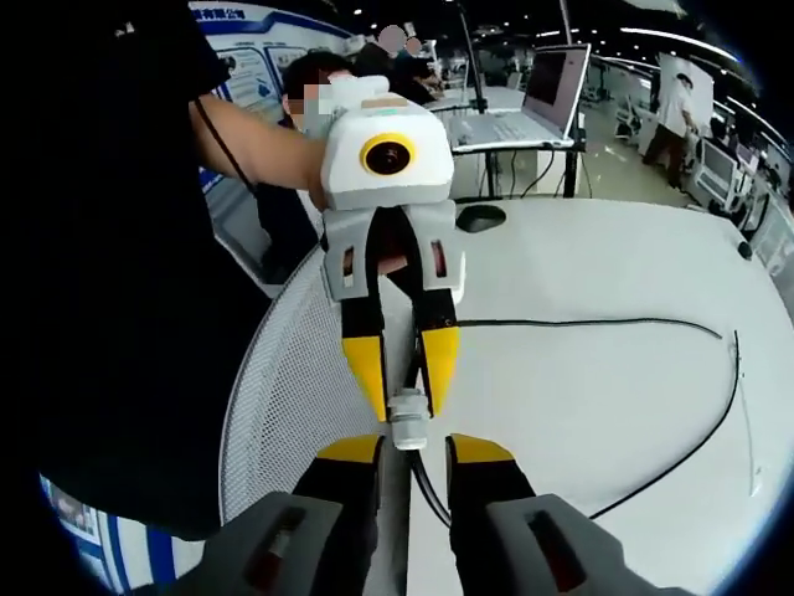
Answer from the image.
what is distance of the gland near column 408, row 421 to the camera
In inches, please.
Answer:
Its depth is about 4.8 in.
